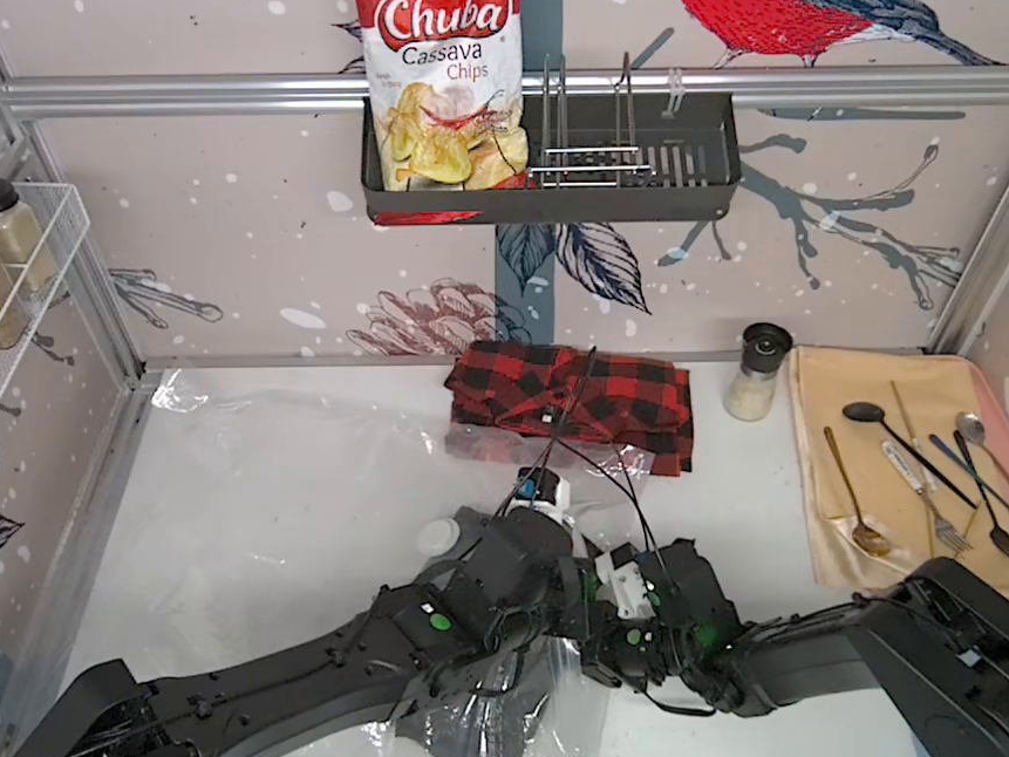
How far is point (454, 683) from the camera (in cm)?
61.0
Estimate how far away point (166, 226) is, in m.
1.135
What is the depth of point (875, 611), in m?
0.550
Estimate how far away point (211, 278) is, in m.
1.196
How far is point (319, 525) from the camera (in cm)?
106.6
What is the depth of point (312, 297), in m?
1.216
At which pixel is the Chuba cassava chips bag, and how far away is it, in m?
(448, 60), 0.827 m
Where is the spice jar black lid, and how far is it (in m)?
(2, 223), 0.818 m
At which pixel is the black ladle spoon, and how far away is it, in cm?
(863, 413), 116.0 cm
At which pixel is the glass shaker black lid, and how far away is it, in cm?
(755, 389), 113.7 cm
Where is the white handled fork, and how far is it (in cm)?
(902, 464), 109.4 cm
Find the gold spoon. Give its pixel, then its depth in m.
(868, 539), 1.018 m
